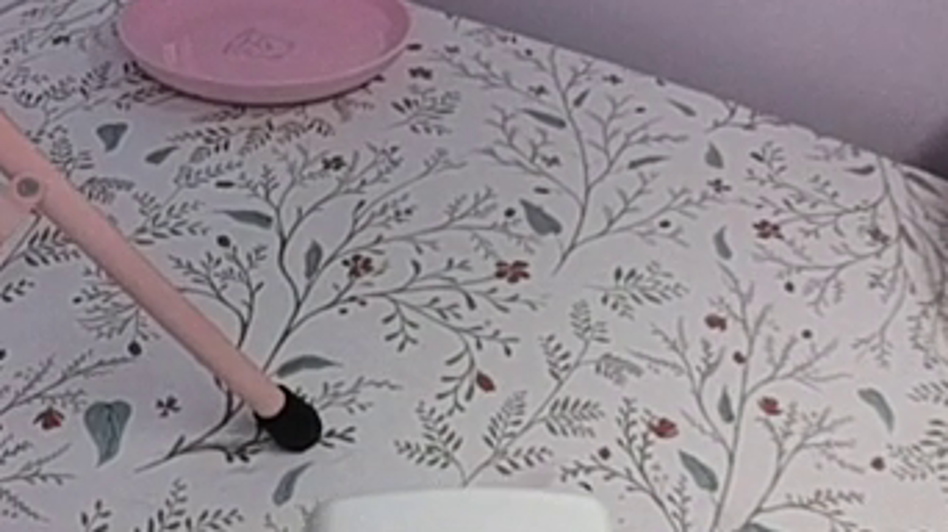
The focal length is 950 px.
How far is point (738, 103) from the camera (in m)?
0.68
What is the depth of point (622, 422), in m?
0.39
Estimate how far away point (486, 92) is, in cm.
61.1
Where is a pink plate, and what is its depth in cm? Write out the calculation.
Position in the image: (261, 34)
Edges: (120, 33), (406, 33)
Size in pixels = 406 - 120 = 286 px
Physical size ≈ 19.2 cm
Depth = focal length × physical size / size in pixels = 950 × 19.2 / 286 = 63.8 cm
